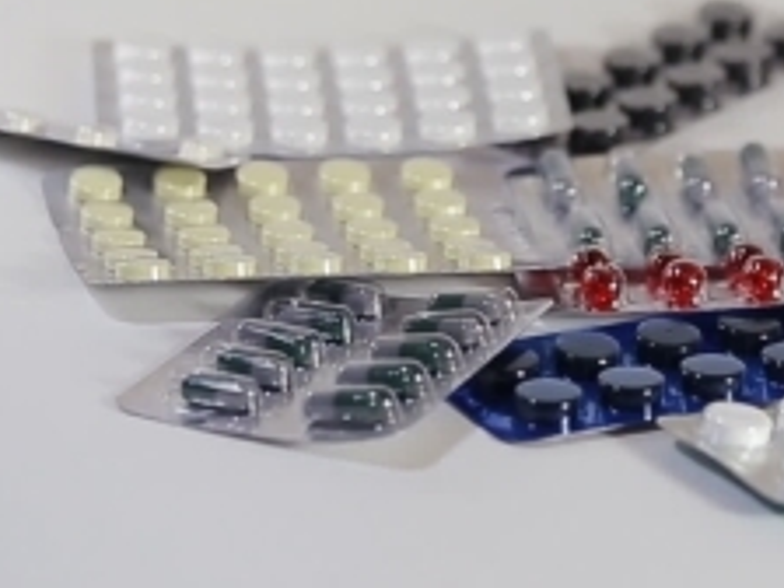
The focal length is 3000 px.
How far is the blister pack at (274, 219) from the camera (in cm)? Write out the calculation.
Edges: (54, 226), (540, 210)
Real size ≈ 12.6 cm
Size in the image = sqrt((540 - 54)^2 + (226 - 210)^2) = 486 px
Distance from the camera = focal length * real size / size in the image = 3000 * 12.6 / 486 = 77.8 cm
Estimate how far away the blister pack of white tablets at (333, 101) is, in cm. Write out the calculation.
Edges: (96, 101), (563, 92)
Real size ≈ 13.5 cm
Size in the image = sqrt((563 - 96)^2 + (101 - 92)^2) = 467 px
Distance from the camera = focal length * real size / size in the image = 3000 * 13.5 / 467 = 86.7 cm
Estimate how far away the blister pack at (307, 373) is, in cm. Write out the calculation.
Edges: (119, 405), (548, 304)
Real size ≈ 10.3 cm
Size in the image = sqrt((548 - 119)^2 + (405 - 304)^2) = 441 px
Distance from the camera = focal length * real size / size in the image = 3000 * 10.3 / 441 = 70.1 cm
